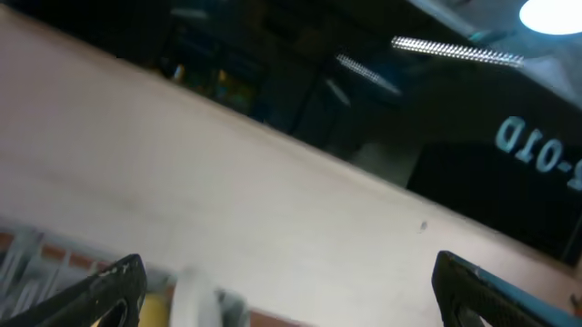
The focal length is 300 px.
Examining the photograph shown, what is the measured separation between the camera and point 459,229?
2.500 feet

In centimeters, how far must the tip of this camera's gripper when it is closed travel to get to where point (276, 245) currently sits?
59.4

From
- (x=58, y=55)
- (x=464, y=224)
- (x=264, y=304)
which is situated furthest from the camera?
(x=464, y=224)

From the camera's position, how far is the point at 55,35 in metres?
0.56

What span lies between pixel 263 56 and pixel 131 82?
278mm

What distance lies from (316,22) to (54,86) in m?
0.56

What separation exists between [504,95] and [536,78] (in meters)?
0.08

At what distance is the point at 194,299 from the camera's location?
31.5 centimetres

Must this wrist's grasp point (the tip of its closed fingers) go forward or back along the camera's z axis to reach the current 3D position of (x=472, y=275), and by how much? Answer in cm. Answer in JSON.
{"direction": "back", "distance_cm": 1.9}

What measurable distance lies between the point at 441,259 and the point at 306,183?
0.58 m

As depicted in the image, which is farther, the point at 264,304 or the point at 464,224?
the point at 464,224

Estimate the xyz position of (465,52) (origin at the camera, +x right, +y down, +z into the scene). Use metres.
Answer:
(0.439, -0.284, 0.742)

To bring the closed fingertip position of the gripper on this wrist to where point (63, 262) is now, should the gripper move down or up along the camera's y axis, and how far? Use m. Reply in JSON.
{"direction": "down", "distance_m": 0.115}

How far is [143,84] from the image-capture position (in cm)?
59.2

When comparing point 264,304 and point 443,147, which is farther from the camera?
point 443,147

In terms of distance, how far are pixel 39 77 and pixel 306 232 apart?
62.1 centimetres

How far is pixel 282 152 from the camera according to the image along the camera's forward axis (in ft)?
2.15

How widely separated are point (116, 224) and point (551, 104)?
1.15 metres

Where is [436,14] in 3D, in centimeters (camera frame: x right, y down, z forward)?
(34.8, -36.0, 70.6)

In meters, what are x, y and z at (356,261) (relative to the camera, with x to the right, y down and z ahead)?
(0.154, 0.234, 0.710)

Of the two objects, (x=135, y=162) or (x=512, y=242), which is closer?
(x=135, y=162)

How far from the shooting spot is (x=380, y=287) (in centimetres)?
72.9

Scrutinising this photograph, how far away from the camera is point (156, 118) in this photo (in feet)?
1.97

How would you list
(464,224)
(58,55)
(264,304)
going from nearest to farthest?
(58,55) < (264,304) < (464,224)

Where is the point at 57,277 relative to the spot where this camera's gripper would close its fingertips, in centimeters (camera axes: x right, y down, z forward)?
(-34.3, 13.3, 33.5)

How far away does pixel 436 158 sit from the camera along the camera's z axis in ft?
2.53

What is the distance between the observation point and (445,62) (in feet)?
2.44
